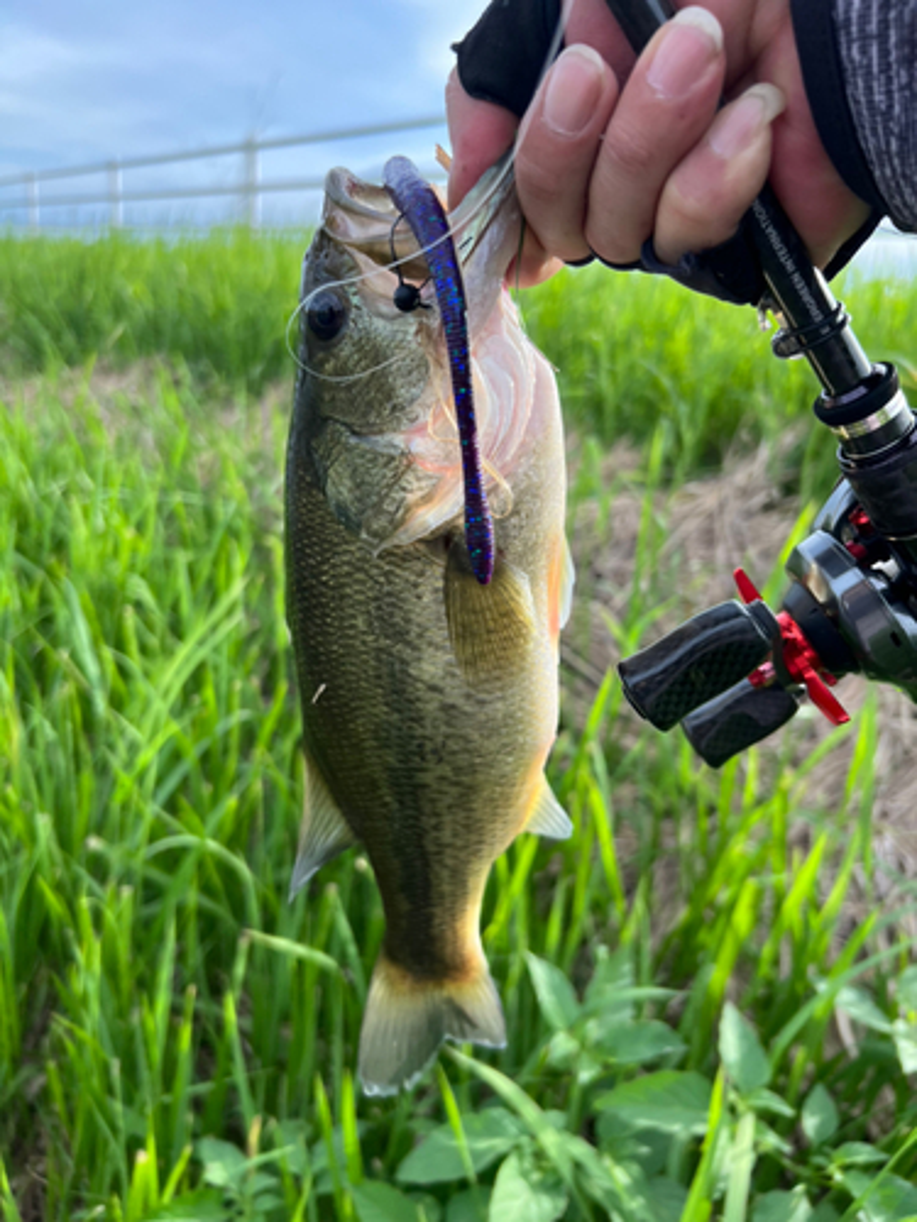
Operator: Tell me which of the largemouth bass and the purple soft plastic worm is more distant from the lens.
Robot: largemouth bass
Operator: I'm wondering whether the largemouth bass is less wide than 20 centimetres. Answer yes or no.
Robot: Yes.
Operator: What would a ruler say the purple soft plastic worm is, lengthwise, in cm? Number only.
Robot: 11.2
